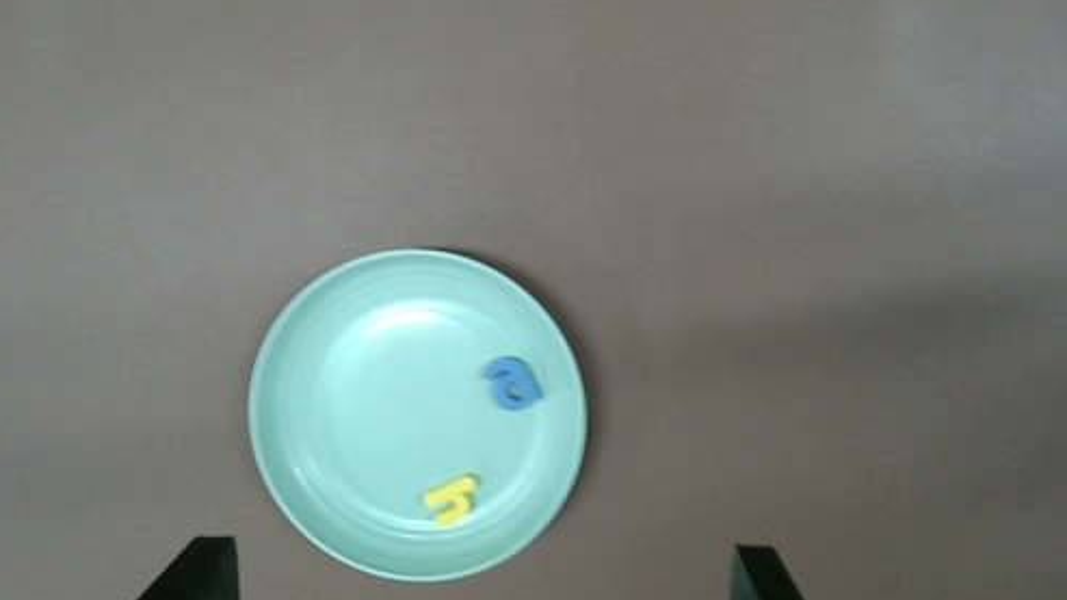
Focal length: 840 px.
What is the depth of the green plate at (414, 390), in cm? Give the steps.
Actual span ~ 20.1 cm
Edge pixels: (249, 414), (585, 414)
Span in pixels = 585 - 249 = 336 px
Distance from the camera = focal length * actual span / span in pixels = 840 * 20.1 / 336 = 50.2 cm
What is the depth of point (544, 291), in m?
0.514
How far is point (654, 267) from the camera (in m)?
0.509
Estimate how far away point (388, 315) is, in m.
0.514
